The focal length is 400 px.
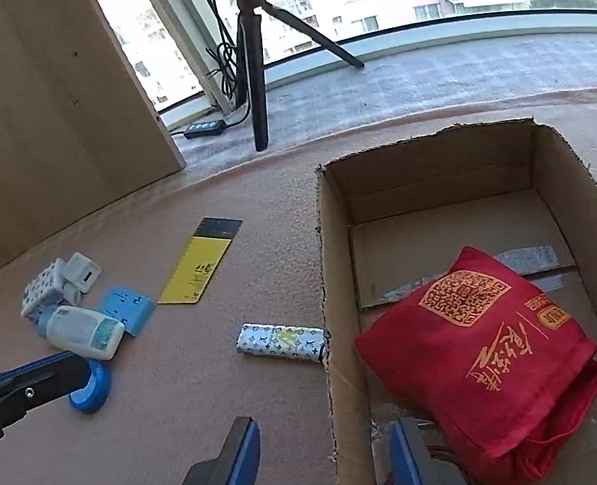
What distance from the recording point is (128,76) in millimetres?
419

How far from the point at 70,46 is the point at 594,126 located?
1.868 feet

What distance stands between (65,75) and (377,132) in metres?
0.379

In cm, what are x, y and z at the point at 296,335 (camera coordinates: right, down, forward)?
(-0.1, 6.2, 26.2)

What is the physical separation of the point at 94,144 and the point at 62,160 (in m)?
0.062

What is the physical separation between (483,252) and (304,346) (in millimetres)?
130

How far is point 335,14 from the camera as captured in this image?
51.4 centimetres

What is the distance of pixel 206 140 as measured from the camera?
1.728ft

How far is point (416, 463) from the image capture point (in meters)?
0.085

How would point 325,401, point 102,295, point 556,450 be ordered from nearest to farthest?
point 556,450
point 325,401
point 102,295

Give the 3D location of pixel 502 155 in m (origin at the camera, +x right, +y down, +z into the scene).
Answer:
(0.145, -0.070, 0.264)

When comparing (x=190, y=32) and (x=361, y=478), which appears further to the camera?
(x=190, y=32)

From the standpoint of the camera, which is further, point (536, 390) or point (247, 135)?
point (247, 135)

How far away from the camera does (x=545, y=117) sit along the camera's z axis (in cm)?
33.3

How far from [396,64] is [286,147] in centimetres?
20.3

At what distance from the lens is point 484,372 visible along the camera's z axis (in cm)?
15.9

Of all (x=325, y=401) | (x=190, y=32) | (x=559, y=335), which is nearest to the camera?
(x=559, y=335)

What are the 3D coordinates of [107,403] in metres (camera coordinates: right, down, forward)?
(-0.168, 0.131, 0.302)

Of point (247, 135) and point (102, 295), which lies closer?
point (102, 295)

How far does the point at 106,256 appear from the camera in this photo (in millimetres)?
445

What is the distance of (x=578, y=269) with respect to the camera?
0.725ft

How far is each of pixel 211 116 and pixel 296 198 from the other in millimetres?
278

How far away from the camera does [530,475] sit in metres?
0.134
